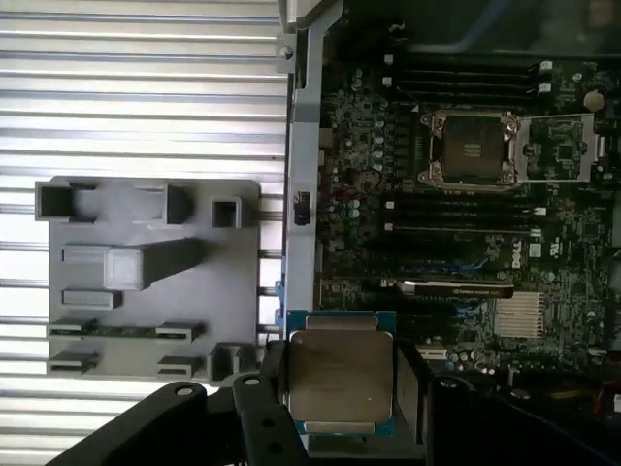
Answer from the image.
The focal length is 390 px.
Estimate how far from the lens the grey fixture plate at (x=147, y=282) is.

26.3 centimetres

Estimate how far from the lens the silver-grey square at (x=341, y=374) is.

15.7 centimetres

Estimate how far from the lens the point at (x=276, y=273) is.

40.0 centimetres

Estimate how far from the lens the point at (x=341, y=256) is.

37.7 centimetres

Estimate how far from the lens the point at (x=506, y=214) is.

37.3 centimetres

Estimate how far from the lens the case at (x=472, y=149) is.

37.0 centimetres

